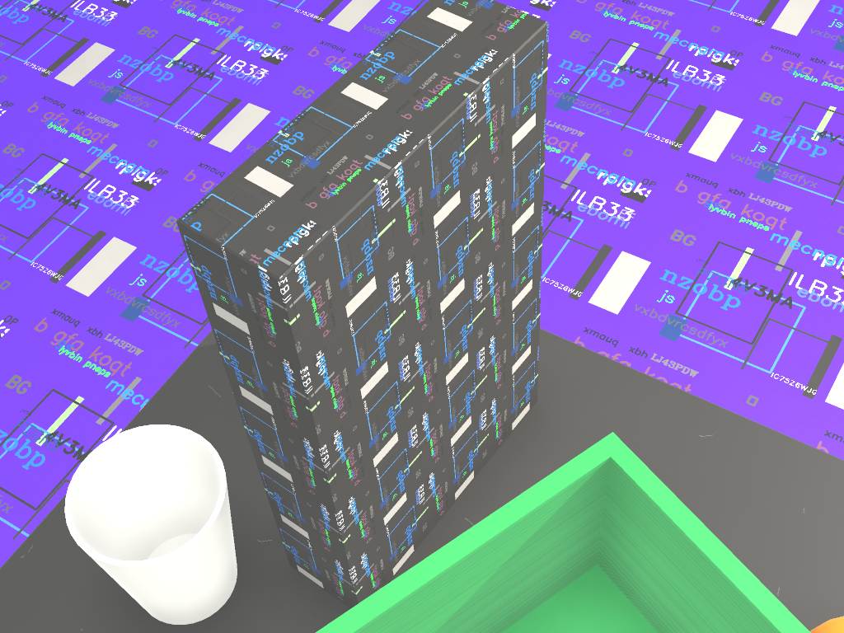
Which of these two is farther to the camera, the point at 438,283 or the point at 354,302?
the point at 438,283

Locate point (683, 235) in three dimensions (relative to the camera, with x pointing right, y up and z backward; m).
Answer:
(0.445, 0.138, -1.991)

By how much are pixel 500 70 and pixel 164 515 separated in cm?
33.8

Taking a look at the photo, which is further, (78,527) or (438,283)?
(78,527)

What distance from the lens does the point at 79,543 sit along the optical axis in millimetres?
585

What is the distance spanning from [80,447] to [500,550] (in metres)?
1.359

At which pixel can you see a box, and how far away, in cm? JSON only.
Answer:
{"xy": [385, 287], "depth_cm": 49.6}

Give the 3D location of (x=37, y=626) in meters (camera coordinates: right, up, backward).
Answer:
(-0.219, -0.176, -0.665)

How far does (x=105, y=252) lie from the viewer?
204.8 cm

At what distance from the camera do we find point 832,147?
82.60 inches

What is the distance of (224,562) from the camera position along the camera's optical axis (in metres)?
0.633

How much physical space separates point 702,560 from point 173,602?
10.97 inches

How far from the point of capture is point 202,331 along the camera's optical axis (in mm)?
1925

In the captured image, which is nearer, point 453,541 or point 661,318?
point 453,541

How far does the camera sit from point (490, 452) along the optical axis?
2.328 ft

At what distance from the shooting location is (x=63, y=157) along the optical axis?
2204mm

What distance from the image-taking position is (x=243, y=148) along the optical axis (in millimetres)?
2190

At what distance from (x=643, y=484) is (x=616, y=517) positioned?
4.9 centimetres
